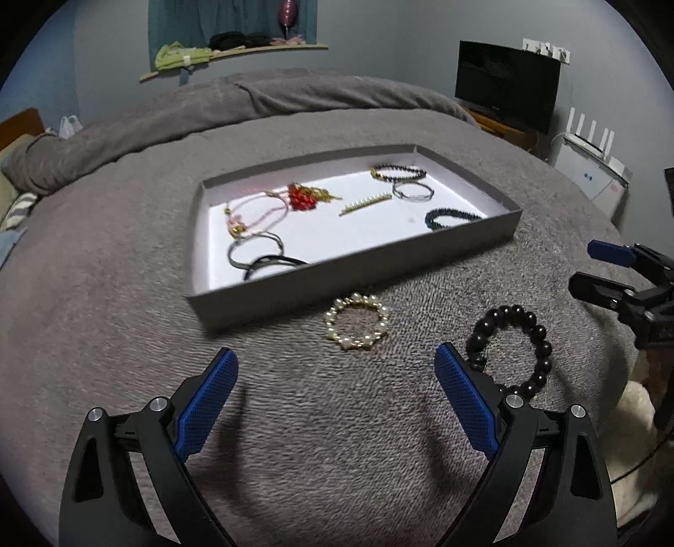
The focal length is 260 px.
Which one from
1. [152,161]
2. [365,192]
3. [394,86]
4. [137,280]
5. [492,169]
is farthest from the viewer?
[394,86]

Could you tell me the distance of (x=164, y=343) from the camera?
147 mm

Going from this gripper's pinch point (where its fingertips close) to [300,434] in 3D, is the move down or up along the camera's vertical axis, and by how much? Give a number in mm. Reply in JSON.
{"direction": "down", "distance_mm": 44}

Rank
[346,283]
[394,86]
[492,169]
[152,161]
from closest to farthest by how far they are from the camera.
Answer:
[346,283]
[492,169]
[152,161]
[394,86]

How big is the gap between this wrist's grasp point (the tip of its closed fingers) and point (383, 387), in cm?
3.6

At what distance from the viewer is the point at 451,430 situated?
12.3 cm

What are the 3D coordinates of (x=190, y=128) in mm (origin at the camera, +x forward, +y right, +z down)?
(560, -416, -426)

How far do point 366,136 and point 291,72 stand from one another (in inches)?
37.12

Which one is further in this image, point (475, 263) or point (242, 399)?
point (475, 263)

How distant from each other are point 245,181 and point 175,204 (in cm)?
11.4

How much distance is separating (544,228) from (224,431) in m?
0.374

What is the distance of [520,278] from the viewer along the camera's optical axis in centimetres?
19.4

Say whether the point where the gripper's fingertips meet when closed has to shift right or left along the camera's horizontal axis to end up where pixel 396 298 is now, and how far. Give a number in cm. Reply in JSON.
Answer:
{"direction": "right", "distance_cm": 4.0}

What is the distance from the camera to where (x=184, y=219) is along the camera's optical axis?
263mm

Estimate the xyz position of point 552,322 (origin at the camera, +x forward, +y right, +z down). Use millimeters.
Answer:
(171, 194, 40)

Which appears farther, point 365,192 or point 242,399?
point 365,192

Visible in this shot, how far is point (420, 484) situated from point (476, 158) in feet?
1.593

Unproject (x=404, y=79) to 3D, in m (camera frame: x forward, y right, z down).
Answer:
(1.871, 0.639, -1.887)

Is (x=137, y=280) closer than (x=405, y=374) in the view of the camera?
No

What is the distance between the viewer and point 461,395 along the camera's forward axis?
0.271ft

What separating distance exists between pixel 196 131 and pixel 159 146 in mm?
114

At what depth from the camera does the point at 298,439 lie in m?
0.111

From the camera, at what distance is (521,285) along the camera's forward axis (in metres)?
0.191

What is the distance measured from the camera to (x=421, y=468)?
0.358 feet

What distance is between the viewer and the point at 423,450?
0.379ft

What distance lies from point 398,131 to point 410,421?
55.6 cm

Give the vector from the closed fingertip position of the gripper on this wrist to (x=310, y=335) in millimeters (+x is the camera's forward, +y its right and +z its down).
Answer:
(21, -16, -1)
